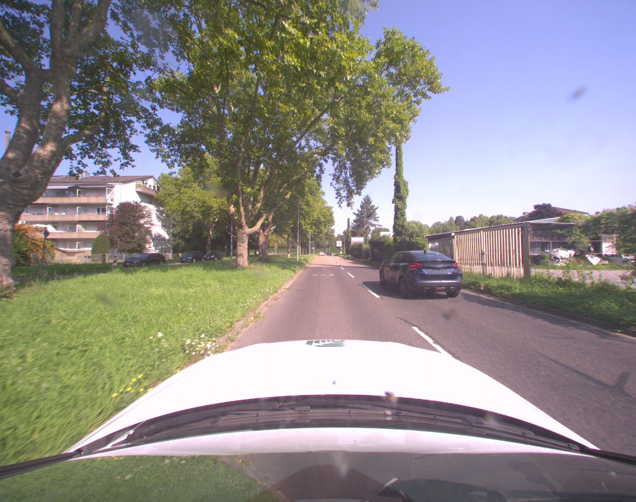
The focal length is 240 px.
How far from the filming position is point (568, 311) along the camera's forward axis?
526 cm

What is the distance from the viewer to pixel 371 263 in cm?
2630

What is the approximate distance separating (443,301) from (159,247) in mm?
53474

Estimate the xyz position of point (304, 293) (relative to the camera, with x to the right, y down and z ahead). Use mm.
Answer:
(-679, 1594, 8827)

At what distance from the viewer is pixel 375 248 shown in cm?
2810

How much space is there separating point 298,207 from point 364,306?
24.3 m

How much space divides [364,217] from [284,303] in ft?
221

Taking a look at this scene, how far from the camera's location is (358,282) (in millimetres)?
11767

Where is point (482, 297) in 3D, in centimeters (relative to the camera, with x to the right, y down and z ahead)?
(509, 150, 757)

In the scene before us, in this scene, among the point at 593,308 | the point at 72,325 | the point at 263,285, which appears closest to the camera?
the point at 72,325

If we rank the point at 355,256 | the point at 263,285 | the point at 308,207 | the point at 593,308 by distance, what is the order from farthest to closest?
the point at 355,256, the point at 308,207, the point at 263,285, the point at 593,308

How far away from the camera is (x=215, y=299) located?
5.37 metres

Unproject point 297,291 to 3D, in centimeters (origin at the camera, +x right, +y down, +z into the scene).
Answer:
(-99, 162, 926)

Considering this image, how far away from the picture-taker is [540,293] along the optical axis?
6.29 meters

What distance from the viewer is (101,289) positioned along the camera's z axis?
646 centimetres

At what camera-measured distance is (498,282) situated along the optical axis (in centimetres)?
786

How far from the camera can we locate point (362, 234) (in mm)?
76758

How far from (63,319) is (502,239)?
1199cm

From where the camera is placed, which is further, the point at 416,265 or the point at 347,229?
the point at 347,229

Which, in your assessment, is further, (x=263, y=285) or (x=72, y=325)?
(x=263, y=285)

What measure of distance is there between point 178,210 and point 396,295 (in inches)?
1557

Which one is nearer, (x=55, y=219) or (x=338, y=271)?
(x=338, y=271)

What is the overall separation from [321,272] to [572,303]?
43.8ft
